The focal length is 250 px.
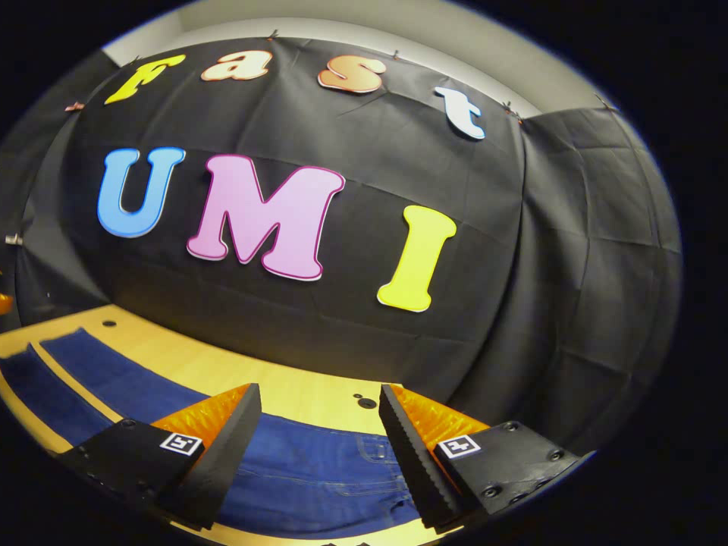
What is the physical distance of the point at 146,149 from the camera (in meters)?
0.377

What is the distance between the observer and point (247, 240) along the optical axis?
503 mm

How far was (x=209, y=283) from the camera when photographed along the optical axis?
1.668ft

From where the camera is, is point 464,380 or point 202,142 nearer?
point 202,142

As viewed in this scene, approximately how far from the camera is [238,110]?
1.440 feet

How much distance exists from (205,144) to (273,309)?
52.4cm

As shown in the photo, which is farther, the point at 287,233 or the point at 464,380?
the point at 464,380

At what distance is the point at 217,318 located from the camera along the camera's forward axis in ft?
1.756

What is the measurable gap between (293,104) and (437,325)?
80.3 cm

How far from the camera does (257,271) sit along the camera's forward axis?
52.7 centimetres

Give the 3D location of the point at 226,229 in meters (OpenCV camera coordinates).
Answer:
(-0.314, -0.119, 0.488)

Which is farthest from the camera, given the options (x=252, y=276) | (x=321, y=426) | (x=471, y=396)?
(x=471, y=396)

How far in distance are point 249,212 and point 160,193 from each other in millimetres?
268

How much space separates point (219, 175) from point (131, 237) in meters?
0.327

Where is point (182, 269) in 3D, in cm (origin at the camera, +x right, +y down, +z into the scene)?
(-45.1, -1.3, 48.4)

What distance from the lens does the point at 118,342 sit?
35.3cm

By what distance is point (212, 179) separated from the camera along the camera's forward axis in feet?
1.492
